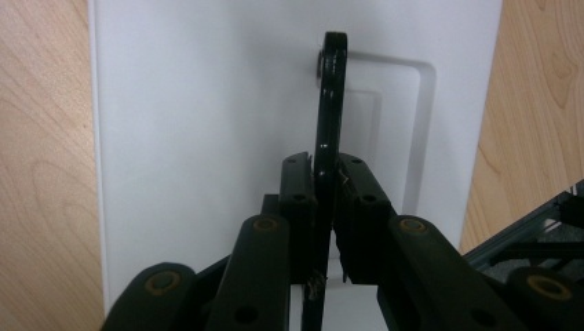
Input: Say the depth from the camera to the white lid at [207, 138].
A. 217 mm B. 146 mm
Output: B
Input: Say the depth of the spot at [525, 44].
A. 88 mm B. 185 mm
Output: B
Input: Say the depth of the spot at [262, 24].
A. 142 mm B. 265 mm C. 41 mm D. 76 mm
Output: A
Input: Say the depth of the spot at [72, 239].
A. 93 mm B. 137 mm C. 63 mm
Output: B
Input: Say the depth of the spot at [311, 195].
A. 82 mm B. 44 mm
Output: A
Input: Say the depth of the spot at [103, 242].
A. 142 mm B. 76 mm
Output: A
